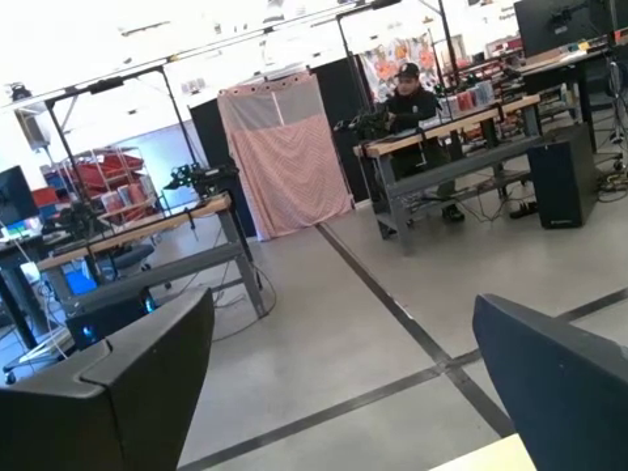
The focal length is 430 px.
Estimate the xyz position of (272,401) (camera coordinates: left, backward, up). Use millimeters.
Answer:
(190, -1961, -765)

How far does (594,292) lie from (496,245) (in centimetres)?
93.7

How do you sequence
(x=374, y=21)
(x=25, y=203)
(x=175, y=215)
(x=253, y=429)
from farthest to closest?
(x=374, y=21)
(x=25, y=203)
(x=175, y=215)
(x=253, y=429)

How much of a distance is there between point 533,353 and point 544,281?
96.45 inches

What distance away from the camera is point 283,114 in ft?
16.37

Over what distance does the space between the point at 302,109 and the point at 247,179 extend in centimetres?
105.3

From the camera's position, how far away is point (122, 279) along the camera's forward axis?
285.9 centimetres

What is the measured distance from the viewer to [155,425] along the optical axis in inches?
2.92

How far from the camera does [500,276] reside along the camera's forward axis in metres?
2.44

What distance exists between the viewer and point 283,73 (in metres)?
4.91

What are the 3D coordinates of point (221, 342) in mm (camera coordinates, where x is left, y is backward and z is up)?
(599, -2762, -693)

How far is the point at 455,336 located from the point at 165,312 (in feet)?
6.84

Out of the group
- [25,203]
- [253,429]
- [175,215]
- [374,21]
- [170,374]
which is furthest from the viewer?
[374,21]

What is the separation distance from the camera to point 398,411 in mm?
1638

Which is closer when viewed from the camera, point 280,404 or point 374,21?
point 280,404

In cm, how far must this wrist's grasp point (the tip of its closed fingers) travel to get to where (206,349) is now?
3.8

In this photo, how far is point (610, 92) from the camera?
336.6 centimetres

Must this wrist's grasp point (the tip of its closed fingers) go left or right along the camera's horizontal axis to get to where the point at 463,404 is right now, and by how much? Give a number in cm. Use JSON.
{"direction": "right", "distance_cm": 54.2}

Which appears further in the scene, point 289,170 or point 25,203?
point 289,170

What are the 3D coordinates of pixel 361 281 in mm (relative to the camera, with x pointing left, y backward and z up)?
(-339, -3023, -329)

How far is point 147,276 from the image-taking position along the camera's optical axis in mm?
2765

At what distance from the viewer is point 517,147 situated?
297.9 cm

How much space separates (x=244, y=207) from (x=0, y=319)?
8.944ft

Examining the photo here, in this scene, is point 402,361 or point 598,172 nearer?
point 402,361

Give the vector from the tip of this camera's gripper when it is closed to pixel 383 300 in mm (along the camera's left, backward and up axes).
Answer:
(-418, -2496, -378)

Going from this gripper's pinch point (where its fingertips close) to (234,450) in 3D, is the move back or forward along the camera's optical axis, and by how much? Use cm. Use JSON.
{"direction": "forward", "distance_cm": 159.4}

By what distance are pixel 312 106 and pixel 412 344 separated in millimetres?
3646
